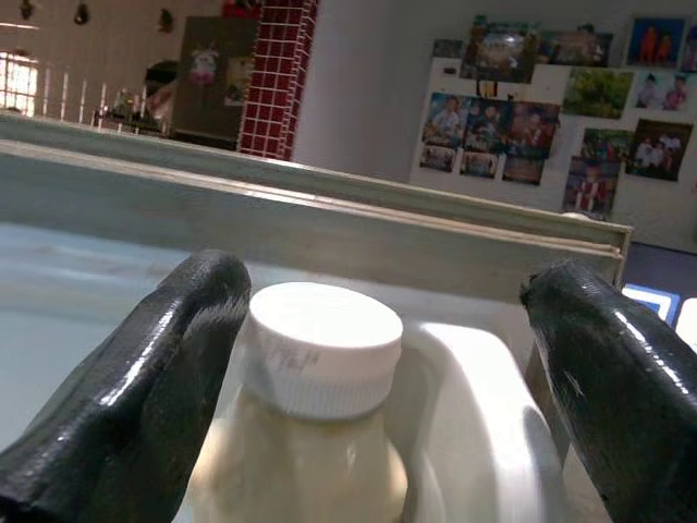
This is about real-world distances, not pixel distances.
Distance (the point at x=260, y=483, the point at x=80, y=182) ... 0.106 m.
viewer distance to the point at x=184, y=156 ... 0.149 m.
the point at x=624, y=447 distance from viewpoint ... 0.067 m.
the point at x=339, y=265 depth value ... 0.149 m.
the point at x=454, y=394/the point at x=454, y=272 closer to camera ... The point at x=454, y=394.
